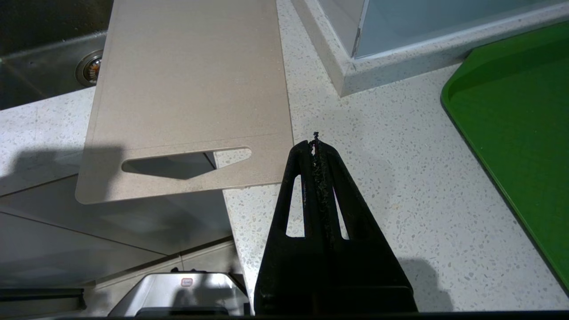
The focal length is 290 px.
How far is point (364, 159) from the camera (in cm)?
34.3
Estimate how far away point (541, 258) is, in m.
0.29
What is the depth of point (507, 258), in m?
0.29
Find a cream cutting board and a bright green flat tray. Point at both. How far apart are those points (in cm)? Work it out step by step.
Cream cutting board: at (186, 89), depth: about 38.5 cm
Bright green flat tray: at (515, 111), depth: about 36.7 cm
Offset in the image plane: about 43.1 cm
Depth offset = 38.5 - 36.7 = 1.8 cm
Straight-line distance = sqrt(offset in the image plane^2 + depth offset^2) = sqrt(43.1^2 + 1.8^2) = 43.1 cm
